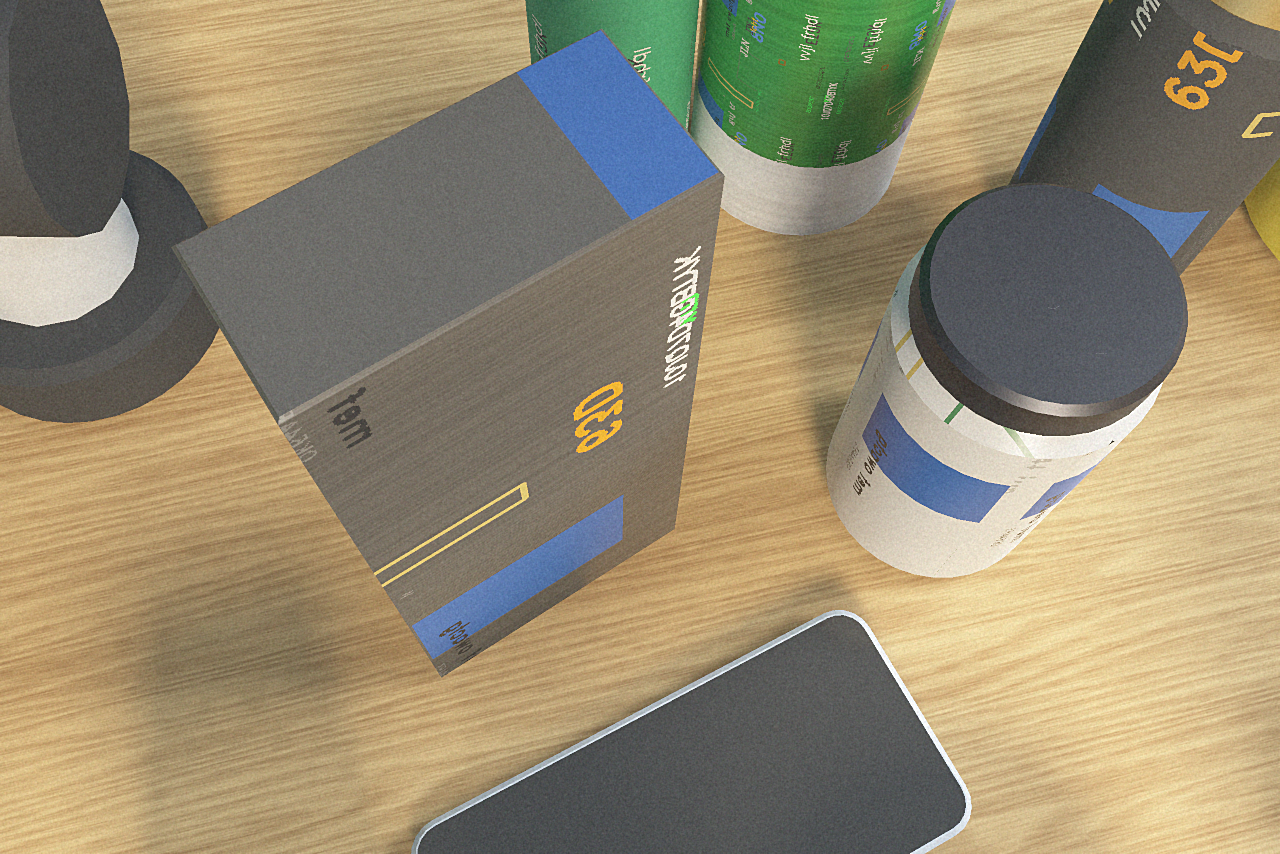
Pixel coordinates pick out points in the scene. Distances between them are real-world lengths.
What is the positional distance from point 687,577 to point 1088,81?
7.41 inches

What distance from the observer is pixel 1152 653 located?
364mm

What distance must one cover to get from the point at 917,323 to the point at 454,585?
12.9 centimetres

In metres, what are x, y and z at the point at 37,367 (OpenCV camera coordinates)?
(-0.181, -0.018, 0.357)

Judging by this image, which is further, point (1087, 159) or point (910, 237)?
point (910, 237)

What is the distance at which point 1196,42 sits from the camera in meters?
0.300

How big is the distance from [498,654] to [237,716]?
3.09 inches

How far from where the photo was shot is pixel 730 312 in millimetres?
409

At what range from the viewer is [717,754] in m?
0.342

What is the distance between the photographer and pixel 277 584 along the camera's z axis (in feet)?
1.206

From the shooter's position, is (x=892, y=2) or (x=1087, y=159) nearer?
(x=892, y=2)

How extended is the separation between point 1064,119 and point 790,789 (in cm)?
21.6

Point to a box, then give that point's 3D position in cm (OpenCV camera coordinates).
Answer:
(485, 337), at (-2.6, -1.5, 20.0)

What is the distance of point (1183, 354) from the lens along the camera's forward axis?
1.332 ft

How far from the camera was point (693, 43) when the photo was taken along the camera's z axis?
0.371 m

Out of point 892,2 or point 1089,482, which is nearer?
point 892,2

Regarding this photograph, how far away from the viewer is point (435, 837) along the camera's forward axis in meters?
0.331

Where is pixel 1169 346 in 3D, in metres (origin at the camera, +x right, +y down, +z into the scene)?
(0.119, -0.018, 0.267)
